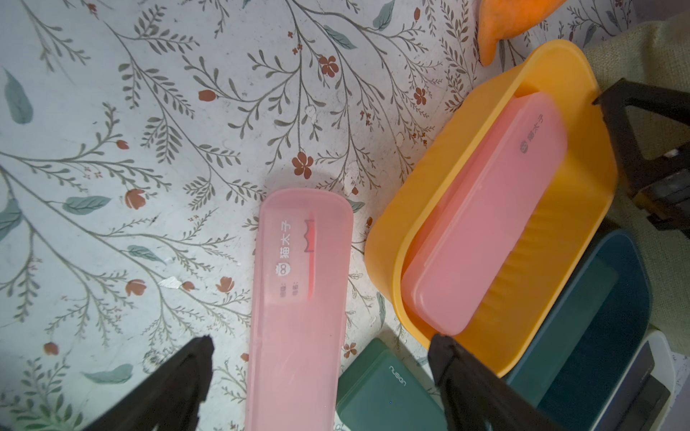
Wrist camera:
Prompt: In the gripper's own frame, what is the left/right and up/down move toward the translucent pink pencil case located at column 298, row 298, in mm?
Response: Left 23 mm; down 48 mm.

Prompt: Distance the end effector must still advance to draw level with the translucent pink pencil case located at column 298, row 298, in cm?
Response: 7 cm.

